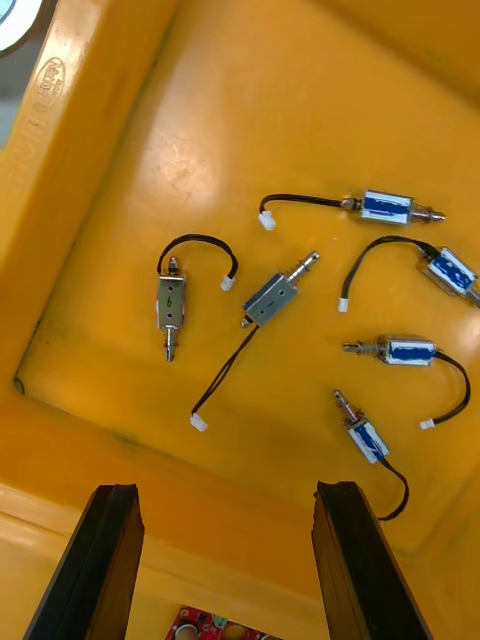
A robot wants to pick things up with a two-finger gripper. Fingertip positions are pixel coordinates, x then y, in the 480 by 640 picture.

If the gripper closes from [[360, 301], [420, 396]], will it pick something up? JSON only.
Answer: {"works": true}

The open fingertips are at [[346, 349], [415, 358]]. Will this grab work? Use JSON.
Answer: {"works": false, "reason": "too_narrow"}

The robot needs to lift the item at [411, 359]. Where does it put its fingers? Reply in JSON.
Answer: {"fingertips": [[379, 376], [386, 317]]}

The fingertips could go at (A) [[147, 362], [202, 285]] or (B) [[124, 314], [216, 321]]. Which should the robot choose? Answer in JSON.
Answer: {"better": "B", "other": "slips"}

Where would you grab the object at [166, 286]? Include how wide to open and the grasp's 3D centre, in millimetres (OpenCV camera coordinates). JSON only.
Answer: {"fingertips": [[139, 314], [202, 319]], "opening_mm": 36, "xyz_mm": [-34, 4, 229]}

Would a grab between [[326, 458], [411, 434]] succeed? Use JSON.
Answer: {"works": true}

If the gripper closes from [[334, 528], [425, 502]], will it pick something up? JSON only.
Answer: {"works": false, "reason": "slips"}

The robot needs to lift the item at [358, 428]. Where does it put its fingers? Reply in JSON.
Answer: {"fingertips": [[345, 460], [398, 438]]}

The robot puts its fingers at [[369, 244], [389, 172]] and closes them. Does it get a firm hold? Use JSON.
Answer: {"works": true}

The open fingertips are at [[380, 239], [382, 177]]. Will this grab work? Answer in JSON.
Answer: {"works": true}

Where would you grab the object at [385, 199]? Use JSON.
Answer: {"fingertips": [[377, 237], [396, 184]]}

